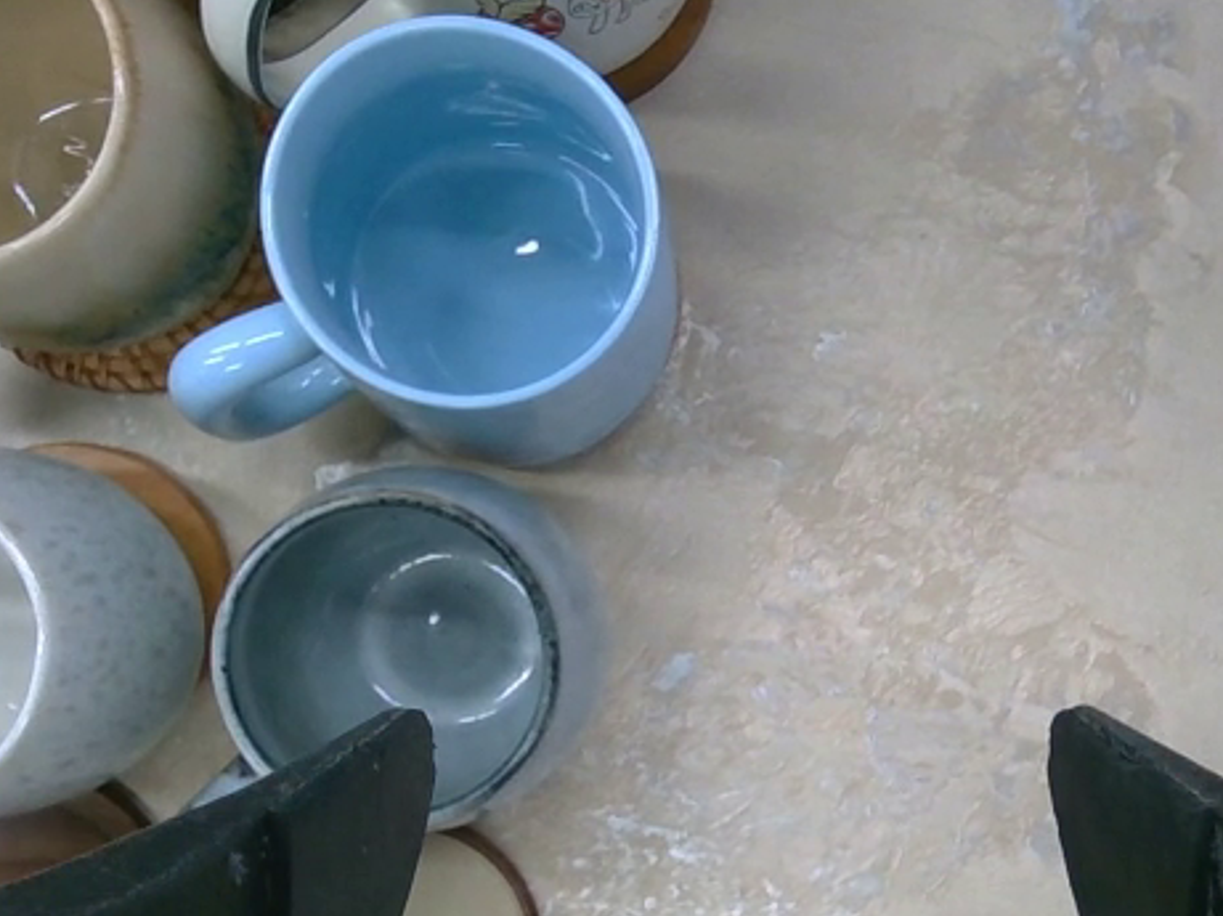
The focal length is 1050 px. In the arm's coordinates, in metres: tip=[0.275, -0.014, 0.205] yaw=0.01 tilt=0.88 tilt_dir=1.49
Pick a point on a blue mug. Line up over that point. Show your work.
Blue mug: pixel (468, 237)
Spot straight below the gripper: (686, 652)
Gap right in the picture ≈ -0.066 m
Gap up in the picture ≈ 0.129 m
Picture right, in the arm's axes = (cos(yaw), sin(yaw)) = (cos(0.01), sin(0.01)) = (1.000, 0.010)
Picture up, in the arm's axes = (-sin(yaw), cos(yaw)) = (-0.010, 1.000)
Move = gap right * picture right + gap up * picture up = -0.066 * (1.000, 0.010) + 0.129 * (-0.010, 1.000) = (-0.067, 0.128) m
Goal = tip + move = (0.275, -0.014) + (-0.067, 0.128) = (0.208, 0.114) m
Distance to move = sqrt((-0.067)^2 + 0.128^2) = 0.144 m
Already lined up (within 0.02 m)? 0.144 >= 0.02, so no
